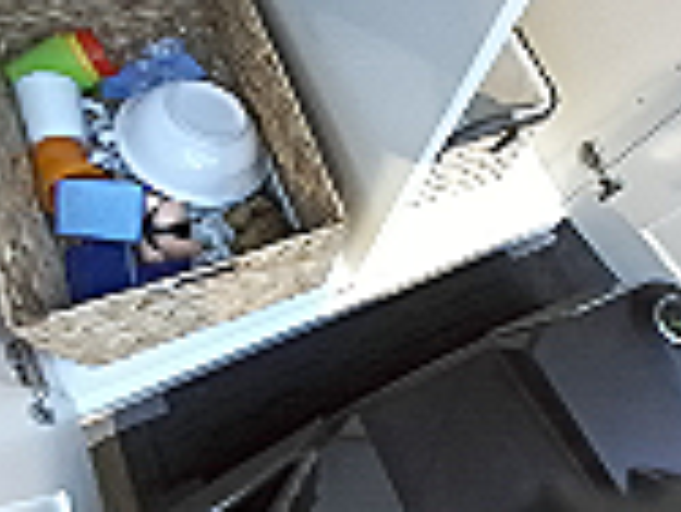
[request] I'd like the distance from the camera to the white bowl at (193, 138). If it isn't there, say "none".
[reply] 61 centimetres
[request] Point to a wicker basket. If it isn't there, say "none".
[reply] (177, 307)
[request] I'd like to know the distance between the spot at pixel (552, 471) and the spot at pixel (471, 416).
[reply] 9 centimetres
[request] quick q: the spot at pixel (29, 405) farther from cam than the spot at pixel (454, 215)?
[reply] no
